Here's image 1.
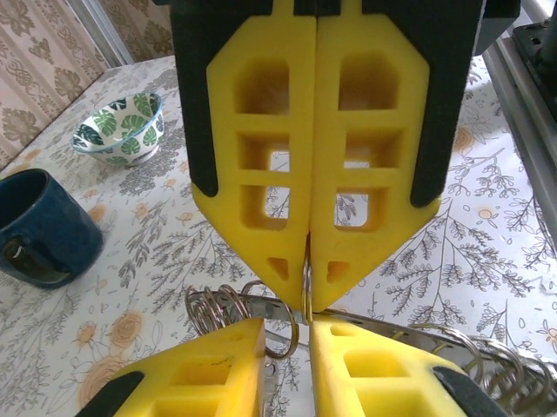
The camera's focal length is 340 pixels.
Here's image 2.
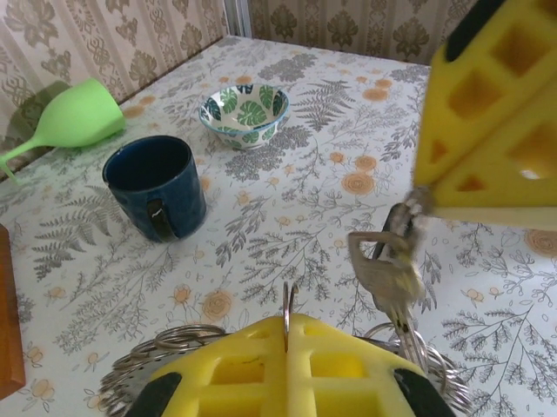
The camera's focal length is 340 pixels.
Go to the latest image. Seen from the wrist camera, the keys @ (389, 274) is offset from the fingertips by 3.0 centimeters right.
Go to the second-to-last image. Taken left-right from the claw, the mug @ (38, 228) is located 20.7 centimeters left.
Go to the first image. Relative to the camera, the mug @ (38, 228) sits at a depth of 28.2 centimeters.
